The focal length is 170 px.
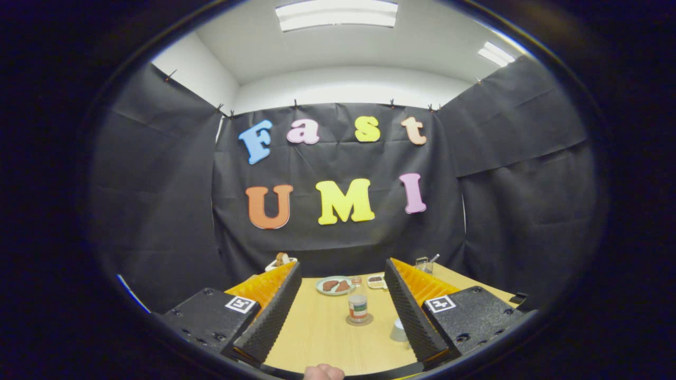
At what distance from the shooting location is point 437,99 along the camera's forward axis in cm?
151.7

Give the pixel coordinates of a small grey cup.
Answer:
(398,330)

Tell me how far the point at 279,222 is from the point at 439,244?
1.179 metres

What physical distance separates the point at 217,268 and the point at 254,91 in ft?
6.849

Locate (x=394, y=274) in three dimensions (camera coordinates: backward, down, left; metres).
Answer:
(-0.115, 0.068, -0.039)

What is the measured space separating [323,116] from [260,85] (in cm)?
117.6

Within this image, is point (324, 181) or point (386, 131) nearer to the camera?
point (324, 181)

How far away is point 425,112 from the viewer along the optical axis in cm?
140.3

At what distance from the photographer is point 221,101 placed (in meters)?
1.189

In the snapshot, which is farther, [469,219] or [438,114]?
[438,114]

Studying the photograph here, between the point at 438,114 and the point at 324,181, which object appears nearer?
the point at 324,181

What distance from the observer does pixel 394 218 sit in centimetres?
115.4

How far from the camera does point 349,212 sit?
3.723ft

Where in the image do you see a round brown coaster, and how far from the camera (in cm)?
[367, 321], 45.9 cm

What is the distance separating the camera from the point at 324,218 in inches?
43.47

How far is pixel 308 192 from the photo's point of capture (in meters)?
1.142

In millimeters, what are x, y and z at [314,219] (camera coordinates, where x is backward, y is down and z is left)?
(-1095, 166, 180)

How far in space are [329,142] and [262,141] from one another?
1.756ft

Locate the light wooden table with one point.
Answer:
[322, 338]

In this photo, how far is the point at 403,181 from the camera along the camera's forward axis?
4.035ft
